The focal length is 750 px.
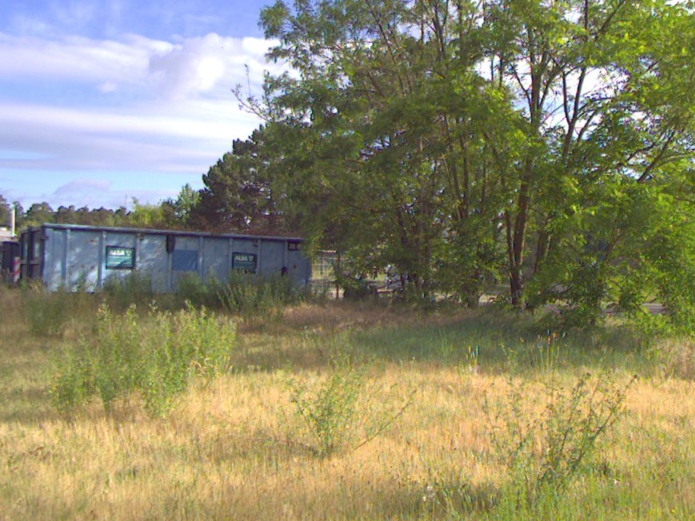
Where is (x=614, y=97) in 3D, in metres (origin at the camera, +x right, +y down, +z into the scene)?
(3.95, -2.31, 11.00)

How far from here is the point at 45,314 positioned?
38.2 ft

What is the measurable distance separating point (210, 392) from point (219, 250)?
34.3 feet

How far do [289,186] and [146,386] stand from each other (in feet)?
31.1

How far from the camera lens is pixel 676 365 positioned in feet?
32.7

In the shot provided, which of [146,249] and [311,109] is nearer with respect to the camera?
[311,109]

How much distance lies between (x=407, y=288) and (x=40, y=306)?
672cm

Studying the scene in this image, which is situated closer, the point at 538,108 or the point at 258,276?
the point at 538,108

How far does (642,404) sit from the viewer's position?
25.7ft

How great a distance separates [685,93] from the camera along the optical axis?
9739mm

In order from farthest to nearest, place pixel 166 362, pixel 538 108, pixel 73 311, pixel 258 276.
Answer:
pixel 258 276 → pixel 73 311 → pixel 538 108 → pixel 166 362

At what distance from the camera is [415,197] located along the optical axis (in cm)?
1759

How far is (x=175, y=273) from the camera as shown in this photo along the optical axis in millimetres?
17311

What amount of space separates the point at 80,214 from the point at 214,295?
15.4ft

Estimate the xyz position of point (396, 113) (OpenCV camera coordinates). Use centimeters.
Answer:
(82, -240, 1269)

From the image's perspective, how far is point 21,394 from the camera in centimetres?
772

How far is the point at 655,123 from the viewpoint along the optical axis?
482 inches

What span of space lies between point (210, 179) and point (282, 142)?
65261mm

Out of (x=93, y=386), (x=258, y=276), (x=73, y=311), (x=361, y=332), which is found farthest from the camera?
(x=258, y=276)

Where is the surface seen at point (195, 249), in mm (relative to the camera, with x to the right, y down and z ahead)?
(-3567, -254, 17641)

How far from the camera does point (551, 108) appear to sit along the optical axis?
14874 millimetres

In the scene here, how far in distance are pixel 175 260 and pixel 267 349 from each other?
23.9 ft
